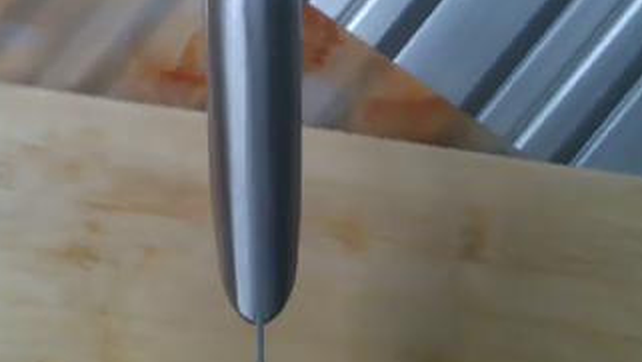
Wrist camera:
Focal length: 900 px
<question>Tell me how far into the scene the spot at pixel x=365, y=147 sits, measured from the camera. No need to be exact.</question>
<answer>About 33 centimetres</answer>
<question>Estimate the camera's range to the spot at pixel x=25, y=89. No need to be exact.</question>
<answer>About 32 centimetres</answer>
<question>How far into the scene is the spot at pixel x=135, y=213, counting from the camera? No need to be exact.</question>
<answer>About 33 centimetres</answer>
